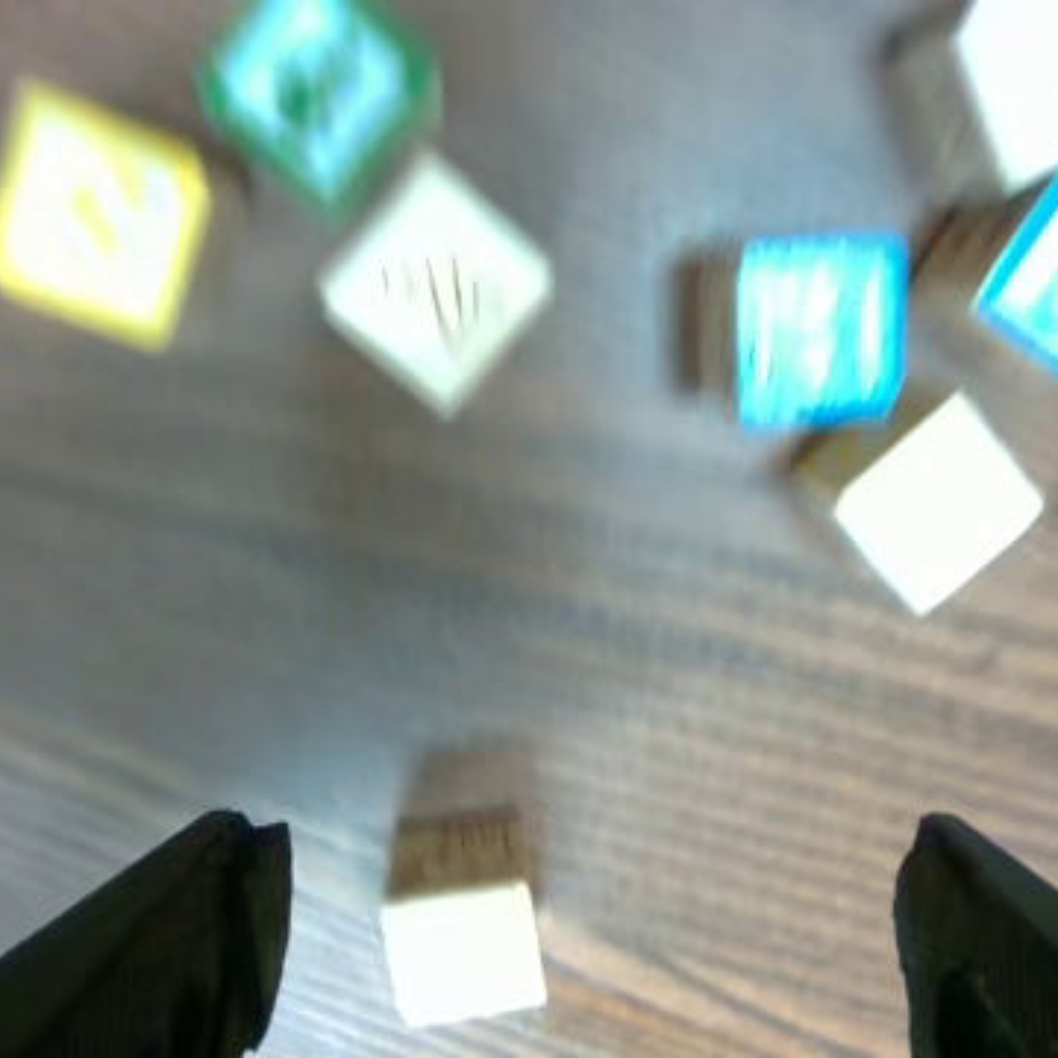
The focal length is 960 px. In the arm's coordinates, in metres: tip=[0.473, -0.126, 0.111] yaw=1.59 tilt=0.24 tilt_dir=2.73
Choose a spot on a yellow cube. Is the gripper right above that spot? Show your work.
Yellow cube: pixel (95, 218)
Going straight down, the gripper lands at: (499, 562)
Offset right in the image ≈ -0.067 m
Offset up in the image ≈ 0.068 m
Image right, in the arm's axes = (cos(yaw), sin(yaw)) = (cos(1.59), sin(1.59)) = (-0.019, 1.000)
Image up, in the arm's axes = (-sin(yaw), cos(yaw)) = (-1.000, -0.019)
Move = offset right × image right + offset up × image up = -0.067 × (-0.019, 1.000) + 0.068 × (-1.000, -0.019) = (-0.067, -0.068) m
Goal = tip + move = (0.473, -0.126) + (-0.067, -0.068) = (0.406, -0.194) m
Length of the move = √((-0.067)² + (-0.068)²) = 0.095 m
Lined up (within 0.02 m)? 0.095 ≥ 0.02, so no
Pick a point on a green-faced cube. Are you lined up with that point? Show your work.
Green-faced cube: pixel (315, 77)
Going straight down, the gripper lands at: (499, 562)
Offset right in the image ≈ -0.030 m
Offset up in the image ≈ 0.091 m
Image right, in the arm's axes = (cos(yaw), sin(yaw)) = (cos(1.59), sin(1.59)) = (-0.019, 1.000)
Image up, in the arm's axes = (-sin(yaw), cos(yaw)) = (-1.000, -0.019)
Move = offset right × image right + offset up × image up = -0.030 × (-0.019, 1.000) + 0.091 × (-1.000, -0.019) = (-0.090, -0.032) m
Goal = tip + move = (0.473, -0.126) + (-0.090, -0.032) = (0.383, -0.158) m
Length of the move = √((-0.090)² + (-0.032)²) = 0.096 m
Lined up (within 0.02 m)? 0.096 ≥ 0.02, so no
